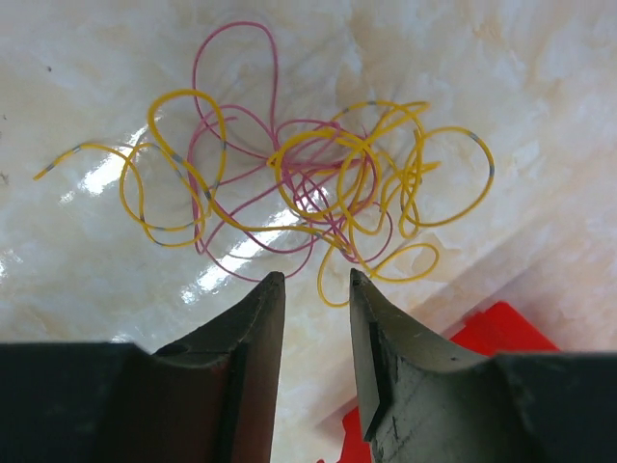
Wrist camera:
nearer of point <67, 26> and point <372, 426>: Point <372, 426>
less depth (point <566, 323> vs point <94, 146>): Point <94, 146>
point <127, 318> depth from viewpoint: 19.4 cm
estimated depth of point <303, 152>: 17.8 cm
